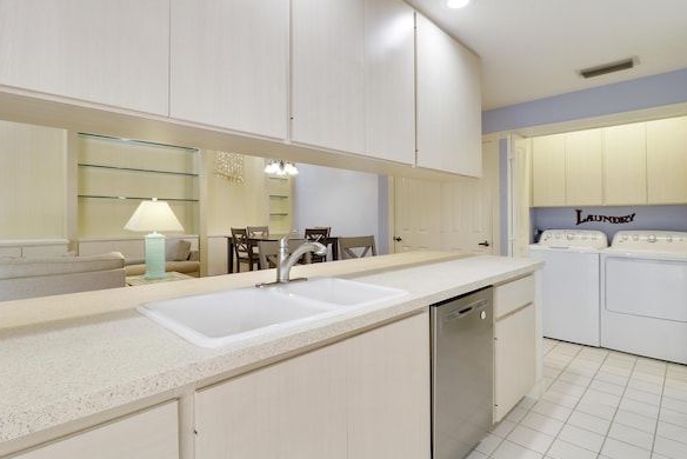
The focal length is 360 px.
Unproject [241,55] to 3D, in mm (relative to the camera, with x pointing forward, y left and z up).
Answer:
(1278, 360, 615)

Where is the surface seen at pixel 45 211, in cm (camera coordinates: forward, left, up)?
(436, 360, 22)

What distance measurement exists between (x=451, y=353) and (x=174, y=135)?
142 cm

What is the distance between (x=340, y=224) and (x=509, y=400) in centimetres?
388

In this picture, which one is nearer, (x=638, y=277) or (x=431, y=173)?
(x=431, y=173)

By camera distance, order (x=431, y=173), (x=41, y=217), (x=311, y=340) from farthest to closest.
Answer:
1. (x=41, y=217)
2. (x=431, y=173)
3. (x=311, y=340)

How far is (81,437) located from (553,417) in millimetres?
2437

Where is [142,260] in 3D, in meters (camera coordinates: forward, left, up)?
(4.73, 2.63, -0.41)

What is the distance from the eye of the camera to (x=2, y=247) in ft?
13.1

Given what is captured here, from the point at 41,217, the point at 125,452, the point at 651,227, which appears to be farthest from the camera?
the point at 41,217

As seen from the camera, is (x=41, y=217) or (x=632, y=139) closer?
(x=632, y=139)

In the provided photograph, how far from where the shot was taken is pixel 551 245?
148 inches

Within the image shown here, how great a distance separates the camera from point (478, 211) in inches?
148

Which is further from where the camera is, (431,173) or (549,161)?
(549,161)

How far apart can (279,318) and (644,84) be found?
3.41m

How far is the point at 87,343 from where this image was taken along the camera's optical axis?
2.87 feet

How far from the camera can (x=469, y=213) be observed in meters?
3.82

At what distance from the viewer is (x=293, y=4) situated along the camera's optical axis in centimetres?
144

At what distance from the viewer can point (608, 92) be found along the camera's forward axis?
303 centimetres

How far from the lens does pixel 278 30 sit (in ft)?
4.55

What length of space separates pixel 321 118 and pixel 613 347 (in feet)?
11.1

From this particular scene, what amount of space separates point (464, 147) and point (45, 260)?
8.75 feet

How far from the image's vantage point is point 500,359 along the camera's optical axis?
1929 millimetres
